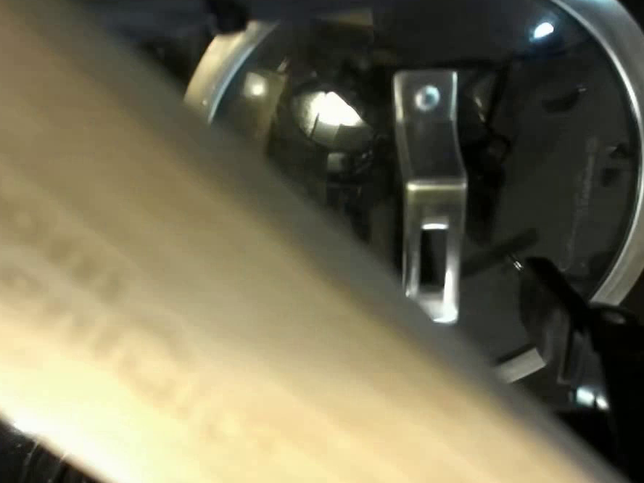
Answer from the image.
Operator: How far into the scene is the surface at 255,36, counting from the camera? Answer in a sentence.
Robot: The surface at 255,36 is at a depth of 7 in.
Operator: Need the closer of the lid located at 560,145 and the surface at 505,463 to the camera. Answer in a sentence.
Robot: For the lid located at 560,145 versus the surface at 505,463, closer to the camera is the surface at 505,463.
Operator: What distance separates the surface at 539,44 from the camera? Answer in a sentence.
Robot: From the look of it, the surface at 539,44 is 7 in from the camera.
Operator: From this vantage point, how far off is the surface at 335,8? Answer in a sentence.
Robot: The surface at 335,8 has a depth from the camera of 7 in.
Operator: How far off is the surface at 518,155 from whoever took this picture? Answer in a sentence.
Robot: The camera's distance to the surface at 518,155 comes out to 7 in.
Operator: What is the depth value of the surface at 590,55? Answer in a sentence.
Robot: The depth of the surface at 590,55 is 7 in.
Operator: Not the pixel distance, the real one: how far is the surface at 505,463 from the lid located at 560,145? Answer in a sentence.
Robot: The lid located at 560,145 lies at a distance from the surface at 505,463 of about 5 in.
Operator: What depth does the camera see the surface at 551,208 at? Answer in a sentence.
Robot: The distance from the camera to the surface at 551,208 is 8 in.
